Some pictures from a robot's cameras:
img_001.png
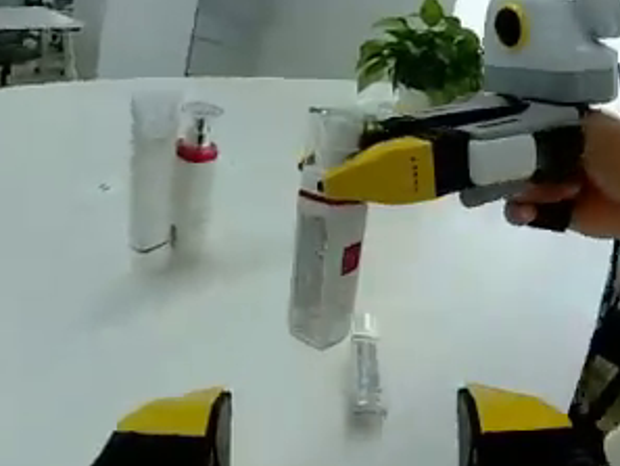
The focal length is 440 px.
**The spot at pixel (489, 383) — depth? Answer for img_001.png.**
Approx. 38.3cm

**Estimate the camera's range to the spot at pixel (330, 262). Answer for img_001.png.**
Approx. 20.5cm

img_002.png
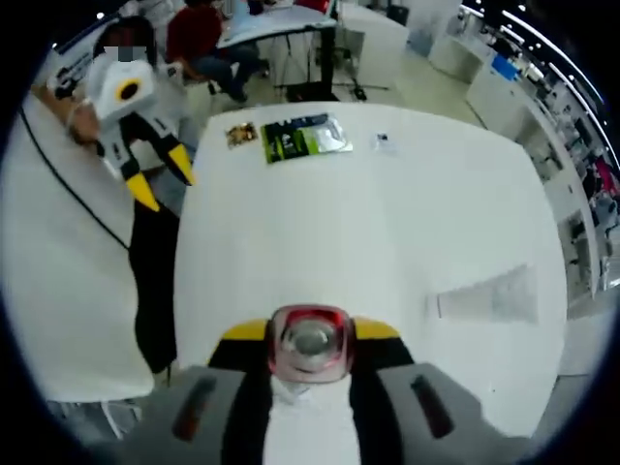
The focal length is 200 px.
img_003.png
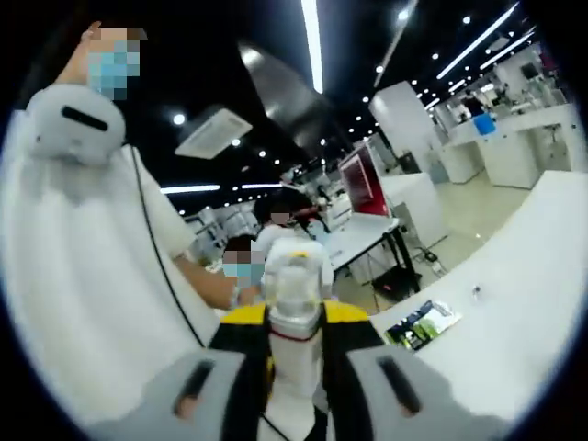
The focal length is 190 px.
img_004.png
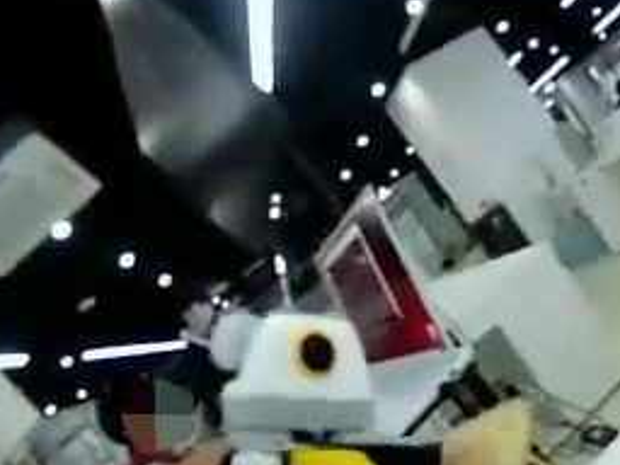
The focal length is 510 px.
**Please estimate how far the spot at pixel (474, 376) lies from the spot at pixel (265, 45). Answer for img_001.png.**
Approx. 322.8cm

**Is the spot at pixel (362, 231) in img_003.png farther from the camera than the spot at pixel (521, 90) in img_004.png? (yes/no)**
No

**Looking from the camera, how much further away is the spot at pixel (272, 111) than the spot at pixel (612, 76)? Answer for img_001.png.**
Approx. 86.1cm

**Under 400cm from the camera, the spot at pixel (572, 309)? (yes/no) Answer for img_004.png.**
Yes

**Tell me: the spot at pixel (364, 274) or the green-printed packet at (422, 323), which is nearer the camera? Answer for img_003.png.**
The green-printed packet at (422, 323)

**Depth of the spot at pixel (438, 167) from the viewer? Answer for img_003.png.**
Approx. 298.8cm

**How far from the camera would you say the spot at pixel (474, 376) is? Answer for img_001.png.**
Approx. 38.8cm

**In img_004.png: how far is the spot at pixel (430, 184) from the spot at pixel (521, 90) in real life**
Approx. 136.1cm

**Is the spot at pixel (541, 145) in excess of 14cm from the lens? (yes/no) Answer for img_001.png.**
Yes

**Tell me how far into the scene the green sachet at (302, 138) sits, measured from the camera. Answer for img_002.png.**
Approx. 35.8cm

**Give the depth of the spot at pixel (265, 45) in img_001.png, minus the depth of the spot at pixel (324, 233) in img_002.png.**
286.5cm

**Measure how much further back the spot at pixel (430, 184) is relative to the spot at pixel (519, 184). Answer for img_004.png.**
Approx. 90.5cm

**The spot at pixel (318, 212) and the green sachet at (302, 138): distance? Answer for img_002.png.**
Approx. 16.0cm

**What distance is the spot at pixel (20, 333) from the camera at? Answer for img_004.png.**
Approx. 445.0cm

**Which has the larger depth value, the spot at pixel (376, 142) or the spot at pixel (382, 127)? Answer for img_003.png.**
The spot at pixel (376, 142)

